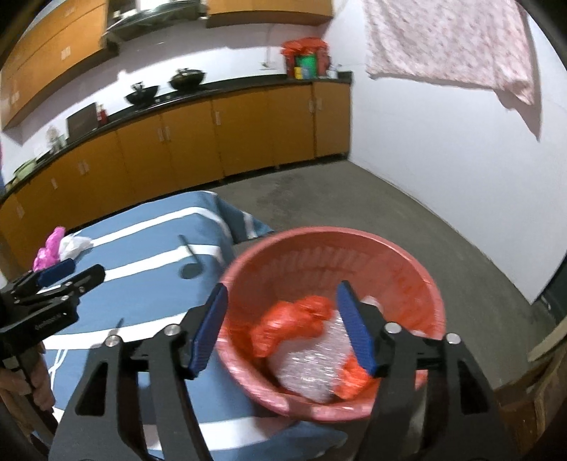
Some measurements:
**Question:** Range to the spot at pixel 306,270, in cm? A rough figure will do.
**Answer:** It's roughly 35 centimetres from the lens.

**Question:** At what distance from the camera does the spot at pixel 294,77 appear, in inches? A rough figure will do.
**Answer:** That's 67 inches.

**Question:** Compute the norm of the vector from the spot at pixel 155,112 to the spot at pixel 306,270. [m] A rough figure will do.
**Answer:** That's roughly 1.53 metres.

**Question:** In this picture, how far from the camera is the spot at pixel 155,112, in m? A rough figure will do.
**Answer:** Around 1.17 metres.

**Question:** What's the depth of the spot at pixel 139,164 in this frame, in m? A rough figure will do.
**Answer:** Approximately 1.33 metres.

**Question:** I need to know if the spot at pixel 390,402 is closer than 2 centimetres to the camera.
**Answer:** No.

